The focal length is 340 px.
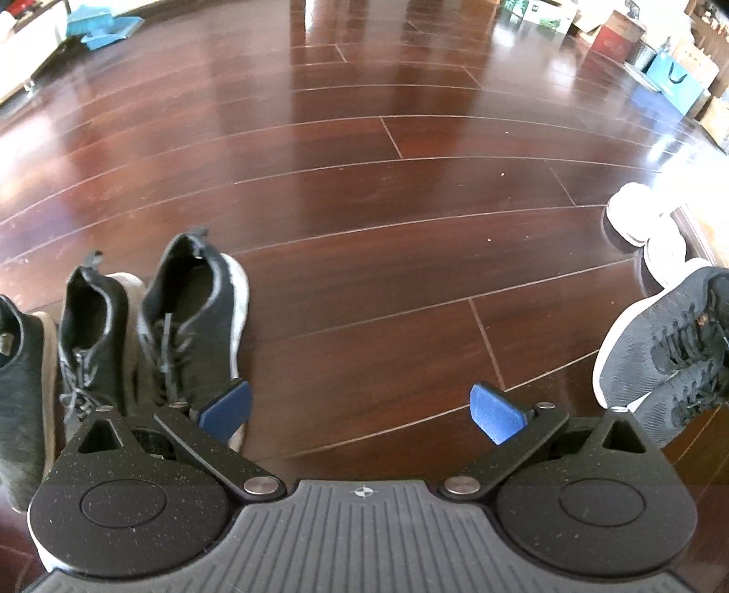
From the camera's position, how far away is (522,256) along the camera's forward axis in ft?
1.469

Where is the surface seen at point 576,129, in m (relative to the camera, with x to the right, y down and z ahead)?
(0.508, -0.426, 0.638)

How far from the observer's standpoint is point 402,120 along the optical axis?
538 mm

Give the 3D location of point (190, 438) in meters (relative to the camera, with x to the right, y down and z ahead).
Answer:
(-0.044, 0.033, 0.075)

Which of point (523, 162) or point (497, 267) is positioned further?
point (523, 162)

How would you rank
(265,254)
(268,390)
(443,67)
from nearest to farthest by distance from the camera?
(268,390)
(265,254)
(443,67)

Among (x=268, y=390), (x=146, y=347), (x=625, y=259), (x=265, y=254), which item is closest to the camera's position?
(x=146, y=347)

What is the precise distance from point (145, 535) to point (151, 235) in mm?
453

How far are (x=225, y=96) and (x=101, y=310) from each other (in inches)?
18.63

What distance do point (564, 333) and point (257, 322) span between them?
38.6 cm

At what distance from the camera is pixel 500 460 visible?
2.67 inches

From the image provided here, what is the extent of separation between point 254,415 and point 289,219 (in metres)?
0.242

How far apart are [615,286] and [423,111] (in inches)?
17.80

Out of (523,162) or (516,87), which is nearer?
(523,162)

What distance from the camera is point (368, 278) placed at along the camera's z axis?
0.404 m

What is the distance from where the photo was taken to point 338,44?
658 millimetres

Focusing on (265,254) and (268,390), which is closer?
(268,390)

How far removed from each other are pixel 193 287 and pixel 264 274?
0.100 m

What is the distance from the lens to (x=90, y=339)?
0.274 metres

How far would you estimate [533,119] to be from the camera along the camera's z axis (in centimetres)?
61.6

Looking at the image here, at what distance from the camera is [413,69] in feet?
2.072

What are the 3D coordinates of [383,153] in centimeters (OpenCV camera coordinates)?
(2.9, -23.3, 49.5)

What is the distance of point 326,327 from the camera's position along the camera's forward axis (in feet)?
1.228
